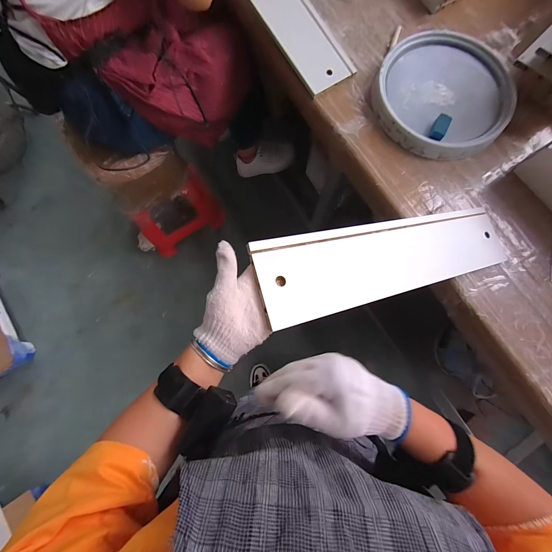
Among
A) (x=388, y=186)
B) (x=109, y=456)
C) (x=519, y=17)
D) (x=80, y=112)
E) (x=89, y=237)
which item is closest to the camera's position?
(x=109, y=456)

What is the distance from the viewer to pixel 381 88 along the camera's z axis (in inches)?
23.26

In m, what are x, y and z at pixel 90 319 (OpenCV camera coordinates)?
(-0.981, 0.230, 1.399)

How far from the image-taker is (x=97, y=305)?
140.2cm

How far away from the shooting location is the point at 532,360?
0.524m

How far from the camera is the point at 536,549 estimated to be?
0.715 feet

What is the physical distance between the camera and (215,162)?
4.388ft

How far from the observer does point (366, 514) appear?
193 millimetres

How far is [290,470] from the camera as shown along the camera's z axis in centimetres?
21.9

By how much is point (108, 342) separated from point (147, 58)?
133.4 centimetres

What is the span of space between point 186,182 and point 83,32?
79.1 centimetres

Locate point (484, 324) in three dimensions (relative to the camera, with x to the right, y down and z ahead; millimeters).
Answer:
(418, 97, 531)

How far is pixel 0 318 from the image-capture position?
1164 millimetres

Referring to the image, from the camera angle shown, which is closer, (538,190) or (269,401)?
(269,401)

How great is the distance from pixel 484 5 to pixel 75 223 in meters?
1.738

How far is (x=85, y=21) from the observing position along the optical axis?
0.509m

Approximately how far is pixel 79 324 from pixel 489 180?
1762 millimetres

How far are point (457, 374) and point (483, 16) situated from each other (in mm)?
1308

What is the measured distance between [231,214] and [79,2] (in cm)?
102.2

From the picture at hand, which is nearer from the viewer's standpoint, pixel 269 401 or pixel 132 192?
pixel 269 401

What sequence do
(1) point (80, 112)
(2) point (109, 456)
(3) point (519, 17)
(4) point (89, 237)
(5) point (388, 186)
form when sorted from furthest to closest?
(4) point (89, 237) > (3) point (519, 17) > (1) point (80, 112) > (5) point (388, 186) > (2) point (109, 456)

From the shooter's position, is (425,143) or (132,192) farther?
(132,192)

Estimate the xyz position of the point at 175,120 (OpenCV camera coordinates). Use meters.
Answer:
(-0.268, -0.414, 0.709)
